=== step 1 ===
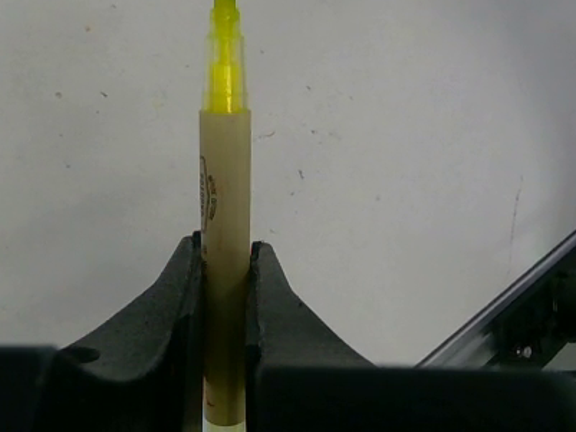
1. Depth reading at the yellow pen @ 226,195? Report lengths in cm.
Around 11.9 centimeters
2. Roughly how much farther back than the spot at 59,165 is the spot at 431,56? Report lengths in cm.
Around 18.0 centimeters
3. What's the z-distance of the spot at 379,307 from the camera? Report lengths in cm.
Around 44.0 centimeters
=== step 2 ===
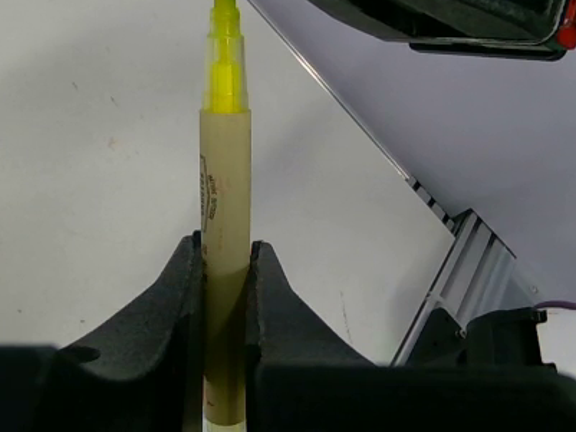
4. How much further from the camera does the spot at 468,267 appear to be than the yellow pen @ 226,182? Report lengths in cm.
Around 59.9 centimeters
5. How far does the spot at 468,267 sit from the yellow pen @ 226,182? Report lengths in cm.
Around 64.9 centimeters
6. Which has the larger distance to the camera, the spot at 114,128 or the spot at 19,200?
The spot at 114,128
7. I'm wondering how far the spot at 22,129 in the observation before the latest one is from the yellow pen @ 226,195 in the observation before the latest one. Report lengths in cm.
Around 21.9 centimeters
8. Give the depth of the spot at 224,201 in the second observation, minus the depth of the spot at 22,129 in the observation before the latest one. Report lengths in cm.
-17.2 centimeters
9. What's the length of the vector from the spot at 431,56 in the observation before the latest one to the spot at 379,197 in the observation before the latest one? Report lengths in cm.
Around 13.9 centimeters
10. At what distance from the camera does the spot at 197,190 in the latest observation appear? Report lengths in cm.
Around 52.5 centimeters
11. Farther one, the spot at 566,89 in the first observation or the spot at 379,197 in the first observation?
The spot at 566,89 in the first observation
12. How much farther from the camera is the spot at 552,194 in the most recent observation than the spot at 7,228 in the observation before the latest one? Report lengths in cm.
42.4 centimeters
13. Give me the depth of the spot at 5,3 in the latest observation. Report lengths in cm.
Around 48.6 centimeters
